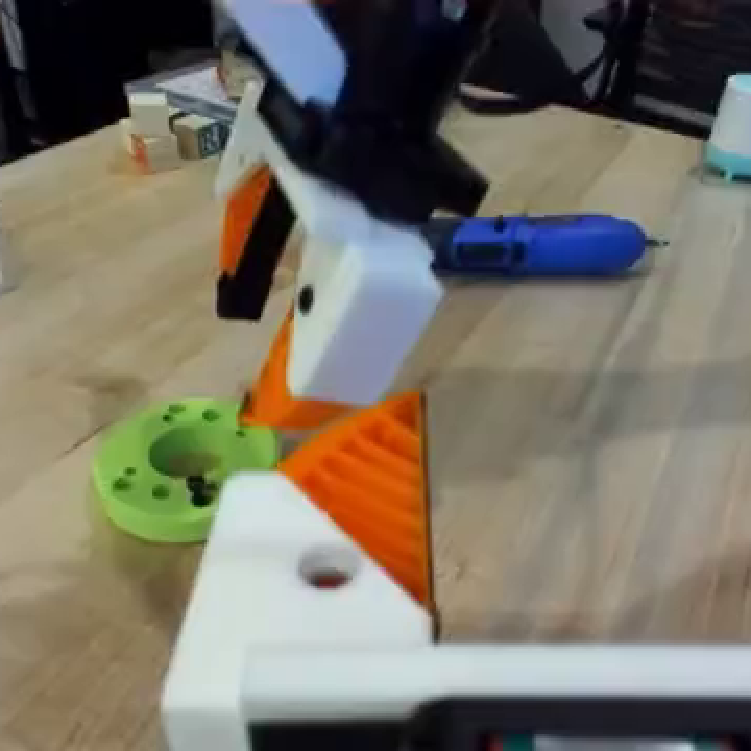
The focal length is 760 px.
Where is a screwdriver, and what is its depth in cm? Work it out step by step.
Location: (535, 247)
Opposite edges: (543, 215), (543, 276)
Span in pixels = 276 - 215 = 61 px
Real span: about 4.5 cm
Depth = focal length * real span / span in pixels = 760 * 4.5 / 61 = 56.1 cm
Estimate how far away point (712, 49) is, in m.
1.619
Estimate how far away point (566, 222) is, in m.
0.565
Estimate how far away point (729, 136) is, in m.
0.760
